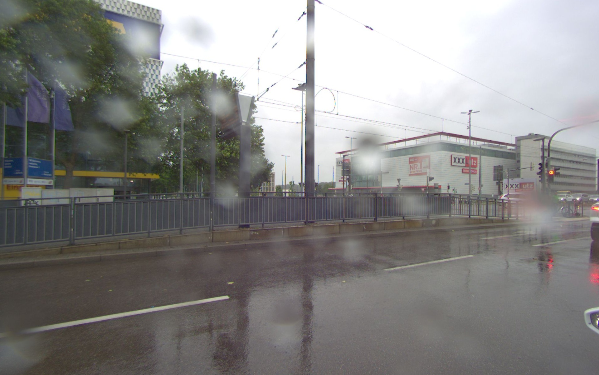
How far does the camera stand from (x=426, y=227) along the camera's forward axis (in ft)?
37.0

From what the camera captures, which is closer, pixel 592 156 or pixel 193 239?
pixel 193 239

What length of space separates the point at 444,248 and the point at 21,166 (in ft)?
101

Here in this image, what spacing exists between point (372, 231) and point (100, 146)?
37.9 m

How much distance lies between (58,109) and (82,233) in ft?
93.7

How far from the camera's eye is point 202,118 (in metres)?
38.3

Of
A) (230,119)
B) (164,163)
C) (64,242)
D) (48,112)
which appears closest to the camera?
(64,242)

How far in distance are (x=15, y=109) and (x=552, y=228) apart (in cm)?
4259

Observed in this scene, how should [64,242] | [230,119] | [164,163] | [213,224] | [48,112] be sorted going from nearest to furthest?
[64,242]
[213,224]
[230,119]
[48,112]
[164,163]

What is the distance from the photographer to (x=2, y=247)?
5.93 meters

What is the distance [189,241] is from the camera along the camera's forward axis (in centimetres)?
738

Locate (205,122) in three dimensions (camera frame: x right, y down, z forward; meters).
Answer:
(-11.56, -7.68, 36.68)

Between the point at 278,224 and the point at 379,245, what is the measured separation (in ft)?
13.4

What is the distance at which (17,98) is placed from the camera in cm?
2184

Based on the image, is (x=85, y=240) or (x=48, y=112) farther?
(x=48, y=112)

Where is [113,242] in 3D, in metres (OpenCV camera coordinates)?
(-4.03, 1.09, 6.56)

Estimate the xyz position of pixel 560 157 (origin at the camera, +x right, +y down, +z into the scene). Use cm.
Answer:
(1680, -201, 1995)

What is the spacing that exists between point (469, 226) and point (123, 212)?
1212 centimetres

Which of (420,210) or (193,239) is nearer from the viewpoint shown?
(193,239)

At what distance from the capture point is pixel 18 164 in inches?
965

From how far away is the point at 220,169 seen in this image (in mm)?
35549

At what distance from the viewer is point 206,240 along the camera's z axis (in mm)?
7580

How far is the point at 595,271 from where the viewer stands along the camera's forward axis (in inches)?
372
